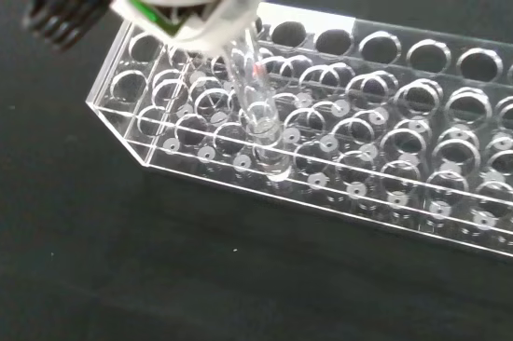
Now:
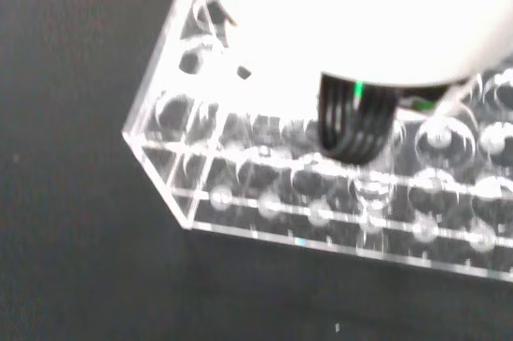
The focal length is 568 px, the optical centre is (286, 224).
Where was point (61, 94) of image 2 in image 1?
[51, 54]
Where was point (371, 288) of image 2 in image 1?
[268, 223]
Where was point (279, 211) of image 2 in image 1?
[212, 163]
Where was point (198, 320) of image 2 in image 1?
[141, 238]
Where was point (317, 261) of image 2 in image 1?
[232, 201]
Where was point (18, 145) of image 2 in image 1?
[16, 95]
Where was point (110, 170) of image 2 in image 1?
[85, 119]
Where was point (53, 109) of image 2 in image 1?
[44, 66]
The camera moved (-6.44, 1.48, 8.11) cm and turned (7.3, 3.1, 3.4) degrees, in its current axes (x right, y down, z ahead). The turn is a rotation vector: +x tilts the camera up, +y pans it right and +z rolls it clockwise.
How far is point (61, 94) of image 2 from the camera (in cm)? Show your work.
Same point in image 1: (51, 54)
Lens distortion: small
Without the rotation = (51, 54) rotated by (-7.3, -3.1, -3.4) degrees = (14, 142)
Shift in y = 142 - 94 = 48 px
Pixels from centre = 142 - 224 = -82 px
Depth = (focal length * move down - pixels from centre * move ahead) / shift = (568 * 1.48 - (-82) * 8.11) / 48 = (840.64 - (-665.02)) / 48 = 1505.66 / 48 = 31.4 cm
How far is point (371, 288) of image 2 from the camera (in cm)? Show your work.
Same point in image 1: (268, 223)
Lens distortion: small
Without the rotation = (268, 223) rotated by (-7.3, -3.1, -3.4) degrees = (239, 298)
Shift in x = 239 - 371 = -132 px
Pixels from centre = 239 - 286 = -47 px
Depth = (focal length * move right - pixels from centre * move ahead) / shift = (568 * (-6.44) - (-47) * 8.11) / (-132) = (-3657.92 - (-381.17)) / (-132) = -3276.75 / (-132) = 24.8 cm
